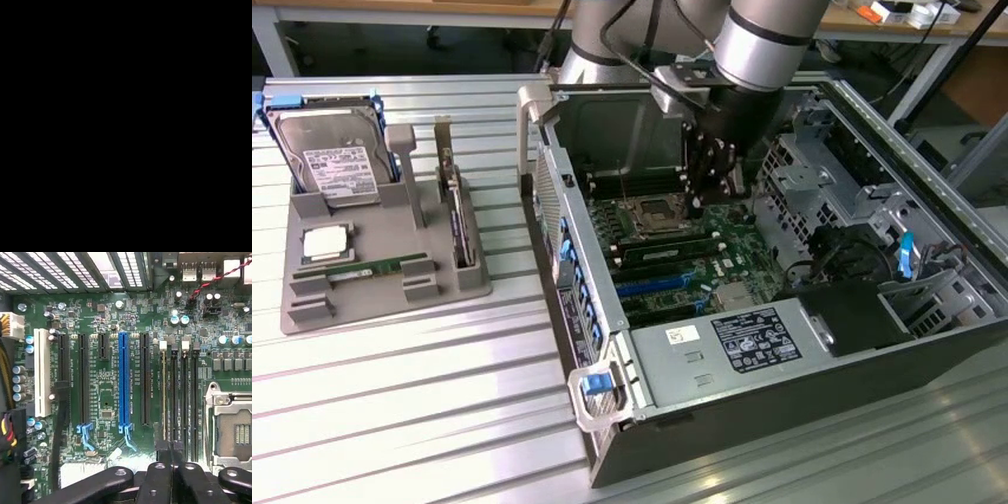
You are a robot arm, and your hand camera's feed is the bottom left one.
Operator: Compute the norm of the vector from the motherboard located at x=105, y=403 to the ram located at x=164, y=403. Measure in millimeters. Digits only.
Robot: 60
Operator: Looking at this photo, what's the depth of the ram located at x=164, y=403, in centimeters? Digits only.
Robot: 24
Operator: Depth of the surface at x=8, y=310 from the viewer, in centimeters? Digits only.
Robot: 26
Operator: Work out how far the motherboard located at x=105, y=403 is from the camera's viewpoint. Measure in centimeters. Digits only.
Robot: 25
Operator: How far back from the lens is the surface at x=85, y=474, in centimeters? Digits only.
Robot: 25
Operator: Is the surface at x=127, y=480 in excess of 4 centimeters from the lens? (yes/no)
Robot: Yes.
